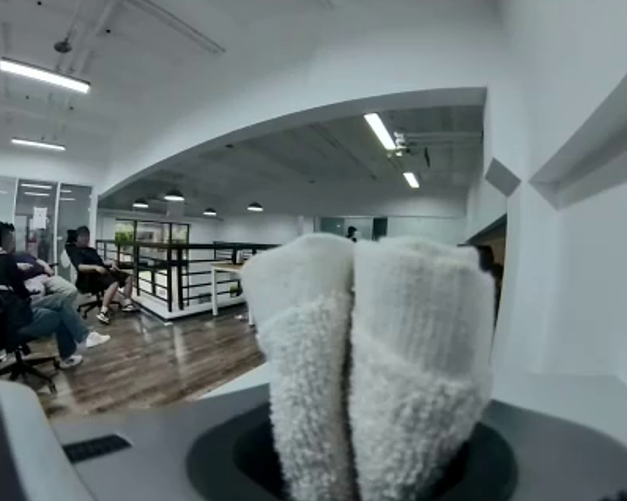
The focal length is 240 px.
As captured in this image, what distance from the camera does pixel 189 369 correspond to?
184.9 cm

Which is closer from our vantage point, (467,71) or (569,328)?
(569,328)

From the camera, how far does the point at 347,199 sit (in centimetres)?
546.7

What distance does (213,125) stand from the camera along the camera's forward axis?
97.68 inches

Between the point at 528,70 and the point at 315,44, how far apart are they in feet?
5.774

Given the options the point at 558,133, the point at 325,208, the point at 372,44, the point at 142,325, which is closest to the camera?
the point at 558,133

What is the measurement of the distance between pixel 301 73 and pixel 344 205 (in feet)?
12.384

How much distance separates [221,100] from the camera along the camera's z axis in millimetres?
2450

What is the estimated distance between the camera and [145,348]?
83.35 inches

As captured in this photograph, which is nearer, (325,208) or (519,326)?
(519,326)

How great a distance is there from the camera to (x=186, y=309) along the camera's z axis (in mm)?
3254

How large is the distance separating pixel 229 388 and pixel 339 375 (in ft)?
1.813

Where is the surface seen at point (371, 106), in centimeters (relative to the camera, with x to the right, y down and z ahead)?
(39.8, -109.9, 160.4)

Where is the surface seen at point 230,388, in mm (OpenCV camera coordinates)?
(-197, 307, 490)

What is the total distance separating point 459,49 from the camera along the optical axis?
3.761ft

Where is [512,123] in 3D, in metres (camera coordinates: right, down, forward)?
(1.069, -0.737, 0.941)

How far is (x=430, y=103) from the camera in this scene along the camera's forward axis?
1.407 meters

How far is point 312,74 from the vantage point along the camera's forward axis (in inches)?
70.06

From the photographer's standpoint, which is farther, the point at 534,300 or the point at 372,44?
the point at 372,44

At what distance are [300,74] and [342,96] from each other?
56.8cm

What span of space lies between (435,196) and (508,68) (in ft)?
13.295

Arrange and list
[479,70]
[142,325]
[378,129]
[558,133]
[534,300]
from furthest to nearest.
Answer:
[378,129], [142,325], [479,70], [534,300], [558,133]

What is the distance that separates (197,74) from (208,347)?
3.436 m
